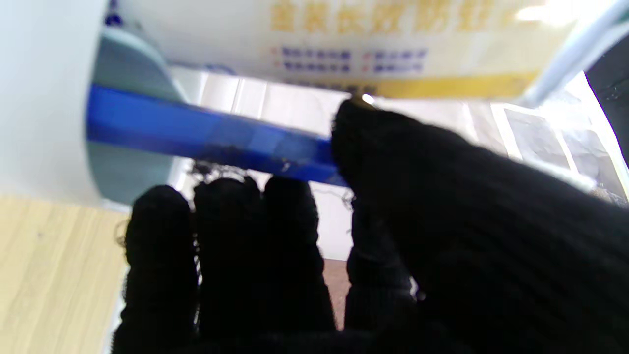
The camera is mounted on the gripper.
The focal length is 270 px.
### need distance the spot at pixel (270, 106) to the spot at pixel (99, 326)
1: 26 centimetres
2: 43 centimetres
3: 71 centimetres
2: 43 centimetres

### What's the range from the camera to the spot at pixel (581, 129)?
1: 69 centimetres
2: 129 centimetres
1: 69 centimetres

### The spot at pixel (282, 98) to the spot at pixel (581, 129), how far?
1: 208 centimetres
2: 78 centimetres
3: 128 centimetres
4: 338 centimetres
2: 78 centimetres

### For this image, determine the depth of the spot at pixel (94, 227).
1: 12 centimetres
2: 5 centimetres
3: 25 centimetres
3: 25 centimetres

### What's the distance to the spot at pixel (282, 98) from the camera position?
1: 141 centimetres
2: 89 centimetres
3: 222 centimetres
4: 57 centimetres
4: 57 centimetres

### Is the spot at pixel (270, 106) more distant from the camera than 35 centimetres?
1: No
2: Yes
2: Yes

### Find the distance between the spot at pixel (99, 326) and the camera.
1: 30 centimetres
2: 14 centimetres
1: 30 centimetres

